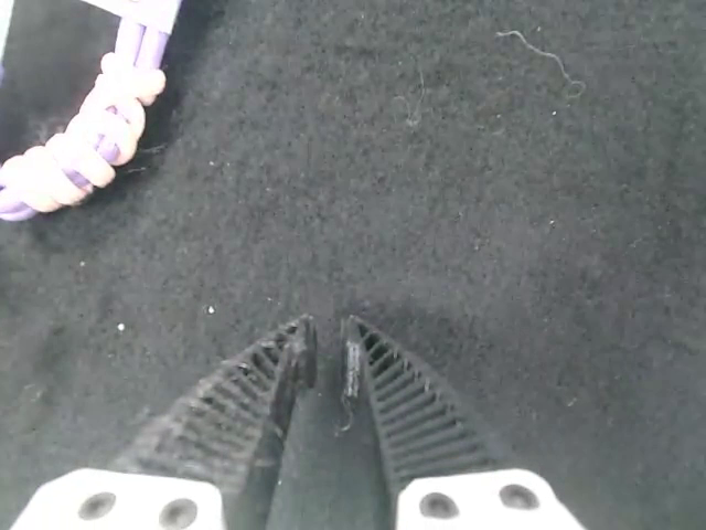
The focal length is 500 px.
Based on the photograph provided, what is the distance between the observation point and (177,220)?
6.19 inches

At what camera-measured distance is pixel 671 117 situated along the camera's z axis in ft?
0.501

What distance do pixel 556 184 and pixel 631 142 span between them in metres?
0.026

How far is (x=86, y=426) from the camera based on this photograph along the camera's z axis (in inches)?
6.03

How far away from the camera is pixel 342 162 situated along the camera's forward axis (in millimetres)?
156

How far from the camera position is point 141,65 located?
151mm

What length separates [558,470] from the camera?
0.479 feet

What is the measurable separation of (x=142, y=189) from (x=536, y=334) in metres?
0.129

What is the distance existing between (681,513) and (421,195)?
11.9 centimetres

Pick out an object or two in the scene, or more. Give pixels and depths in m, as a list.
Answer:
- knotted strap (95, 145): 0.147 m

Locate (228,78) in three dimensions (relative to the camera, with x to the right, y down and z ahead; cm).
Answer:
(-3.8, -5.6, 16.0)

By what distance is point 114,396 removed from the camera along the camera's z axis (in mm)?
154

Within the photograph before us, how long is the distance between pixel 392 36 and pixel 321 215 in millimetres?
61

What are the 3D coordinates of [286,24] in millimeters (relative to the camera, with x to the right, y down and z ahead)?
(-19, -74, 161)

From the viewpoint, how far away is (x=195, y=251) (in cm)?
15.6
